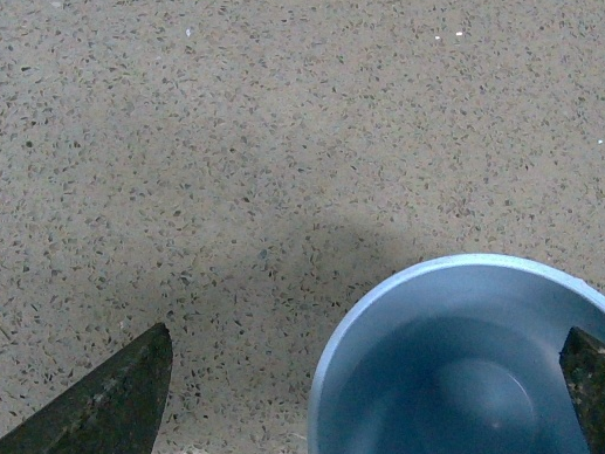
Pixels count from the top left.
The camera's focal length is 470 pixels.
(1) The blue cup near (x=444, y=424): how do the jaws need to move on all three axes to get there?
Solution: Right: 3.5 cm, then down: 7.0 cm, then forward: 3.7 cm
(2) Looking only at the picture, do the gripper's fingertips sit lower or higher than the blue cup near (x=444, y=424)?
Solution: Higher
